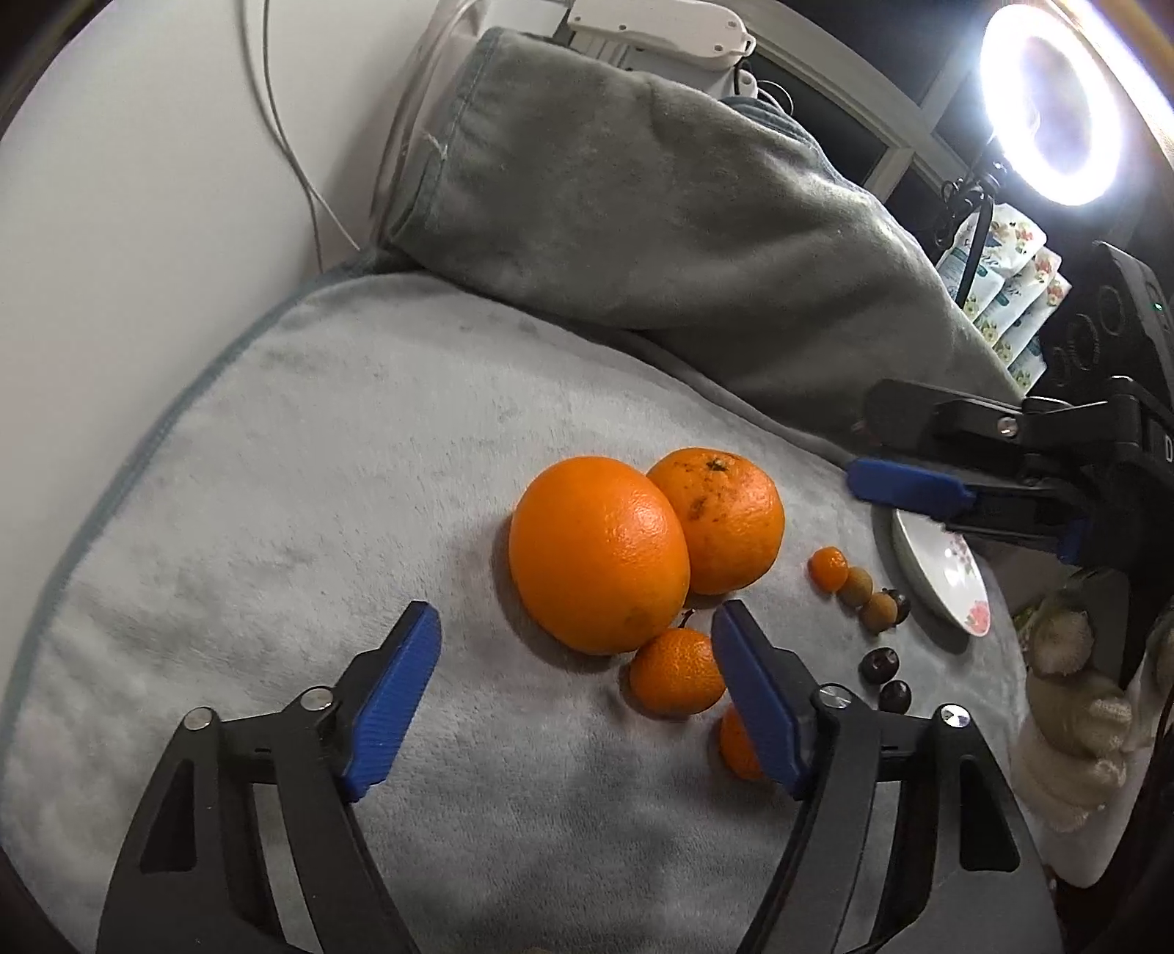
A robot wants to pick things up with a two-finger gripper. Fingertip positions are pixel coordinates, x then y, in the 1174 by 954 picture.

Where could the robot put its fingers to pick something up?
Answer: [[807, 549], [889, 636]]

